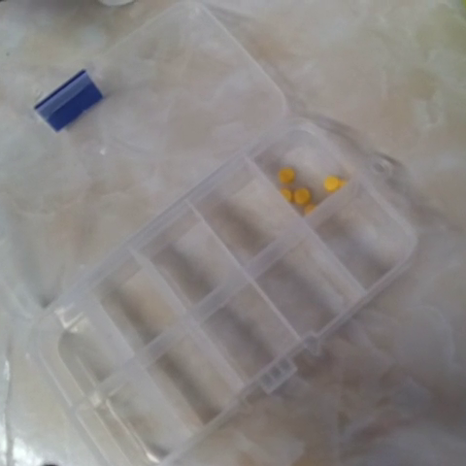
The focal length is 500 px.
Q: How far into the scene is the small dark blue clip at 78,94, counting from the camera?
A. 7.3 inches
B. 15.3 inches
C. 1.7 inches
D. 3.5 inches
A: A
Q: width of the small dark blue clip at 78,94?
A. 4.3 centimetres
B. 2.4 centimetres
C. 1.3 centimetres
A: B
